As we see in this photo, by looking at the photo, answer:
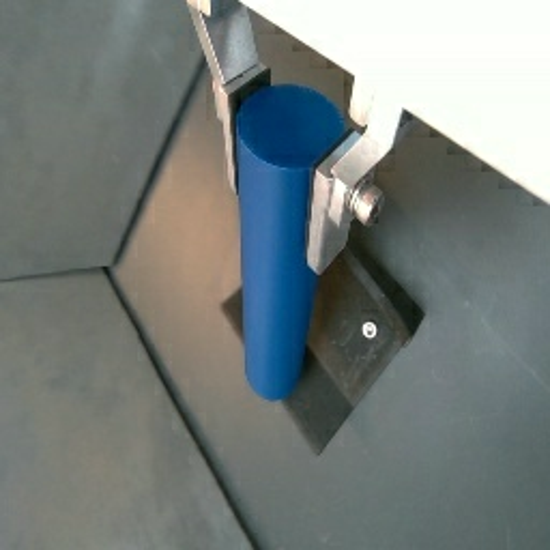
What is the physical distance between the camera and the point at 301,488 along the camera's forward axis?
0.297 meters

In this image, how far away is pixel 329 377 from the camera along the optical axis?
27.2 centimetres

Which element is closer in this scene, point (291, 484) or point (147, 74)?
point (291, 484)

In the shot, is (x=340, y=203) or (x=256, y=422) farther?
(x=256, y=422)

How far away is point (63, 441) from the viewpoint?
33.8 cm

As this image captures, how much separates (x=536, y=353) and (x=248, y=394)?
0.738 feet

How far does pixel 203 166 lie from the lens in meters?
0.339

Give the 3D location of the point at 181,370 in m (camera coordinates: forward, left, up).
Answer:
(0.363, 0.095, -0.078)

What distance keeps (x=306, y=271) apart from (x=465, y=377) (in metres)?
0.151

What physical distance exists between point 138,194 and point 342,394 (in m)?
0.272

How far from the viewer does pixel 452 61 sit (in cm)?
6.2

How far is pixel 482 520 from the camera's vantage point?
0.751ft

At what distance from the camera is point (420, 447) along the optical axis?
24.7cm

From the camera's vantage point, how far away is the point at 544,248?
208 millimetres

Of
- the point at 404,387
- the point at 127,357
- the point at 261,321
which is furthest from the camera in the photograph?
the point at 127,357

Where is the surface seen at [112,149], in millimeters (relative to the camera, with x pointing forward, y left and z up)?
(355, 166, 100)

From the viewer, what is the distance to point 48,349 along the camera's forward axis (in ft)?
1.227

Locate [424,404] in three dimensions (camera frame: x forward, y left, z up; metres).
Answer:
(0.245, -0.114, -0.072)

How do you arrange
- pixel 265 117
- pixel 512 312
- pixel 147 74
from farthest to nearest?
pixel 147 74 > pixel 512 312 > pixel 265 117

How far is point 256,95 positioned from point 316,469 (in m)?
0.242

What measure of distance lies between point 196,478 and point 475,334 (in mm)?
267

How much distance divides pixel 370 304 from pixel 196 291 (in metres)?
0.180

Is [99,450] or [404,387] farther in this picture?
[99,450]
